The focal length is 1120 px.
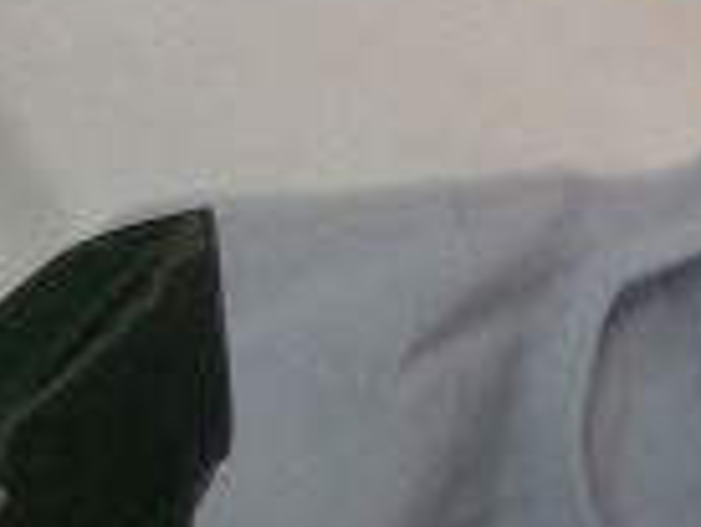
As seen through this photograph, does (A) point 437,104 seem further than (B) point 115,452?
Yes

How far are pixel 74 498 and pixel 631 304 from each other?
0.246 m

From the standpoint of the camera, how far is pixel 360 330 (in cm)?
27.4

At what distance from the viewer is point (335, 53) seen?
16.90 inches

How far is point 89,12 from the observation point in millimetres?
454

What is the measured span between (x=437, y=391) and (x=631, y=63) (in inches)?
8.02

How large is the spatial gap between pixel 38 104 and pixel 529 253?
0.201 meters

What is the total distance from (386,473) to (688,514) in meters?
0.083

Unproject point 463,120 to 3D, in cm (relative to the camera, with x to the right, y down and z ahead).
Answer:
(4.1, -5.1, 39.8)

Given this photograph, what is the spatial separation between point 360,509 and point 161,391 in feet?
0.536

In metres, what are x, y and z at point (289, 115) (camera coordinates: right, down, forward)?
(-0.020, -0.053, 0.404)

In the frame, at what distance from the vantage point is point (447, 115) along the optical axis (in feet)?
1.312

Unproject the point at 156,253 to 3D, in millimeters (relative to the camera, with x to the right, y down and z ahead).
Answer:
(-14, -1, 88)

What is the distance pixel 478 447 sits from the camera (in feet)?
0.866

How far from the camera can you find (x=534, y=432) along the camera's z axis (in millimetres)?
273

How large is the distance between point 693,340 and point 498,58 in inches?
6.35

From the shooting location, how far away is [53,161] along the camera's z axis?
39.4 centimetres

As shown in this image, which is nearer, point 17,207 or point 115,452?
point 115,452

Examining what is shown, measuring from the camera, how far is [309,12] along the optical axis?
0.450 meters

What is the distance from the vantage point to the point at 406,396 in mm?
261
